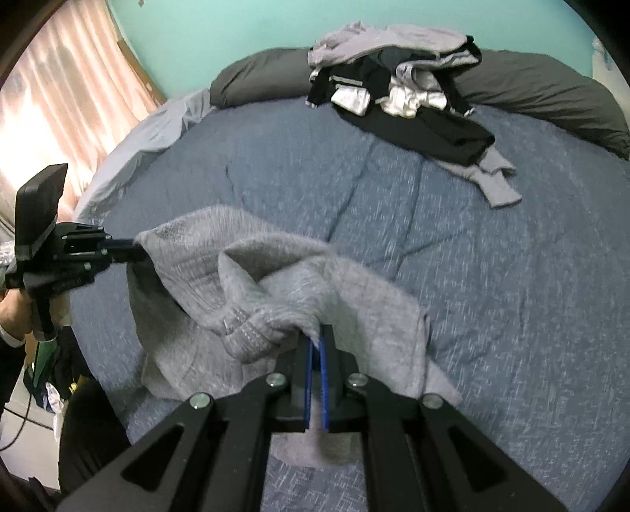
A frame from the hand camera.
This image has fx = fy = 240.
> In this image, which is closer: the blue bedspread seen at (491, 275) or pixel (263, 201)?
blue bedspread seen at (491, 275)
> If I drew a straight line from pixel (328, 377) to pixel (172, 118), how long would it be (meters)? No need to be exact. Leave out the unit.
1.51
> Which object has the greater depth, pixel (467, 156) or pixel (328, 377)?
pixel (467, 156)
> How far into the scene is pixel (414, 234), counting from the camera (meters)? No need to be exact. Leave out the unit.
0.32
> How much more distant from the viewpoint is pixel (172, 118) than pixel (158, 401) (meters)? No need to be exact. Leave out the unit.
0.71
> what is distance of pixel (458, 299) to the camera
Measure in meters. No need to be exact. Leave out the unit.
0.26
